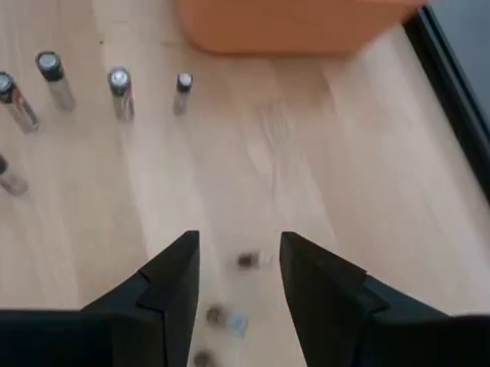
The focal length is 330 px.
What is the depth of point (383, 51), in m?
0.318
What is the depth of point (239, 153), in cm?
25.8
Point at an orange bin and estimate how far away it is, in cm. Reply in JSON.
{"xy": [324, 27], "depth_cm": 25.0}
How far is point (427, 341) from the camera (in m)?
0.045
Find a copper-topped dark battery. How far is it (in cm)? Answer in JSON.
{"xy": [49, 60], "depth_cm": 19.6}
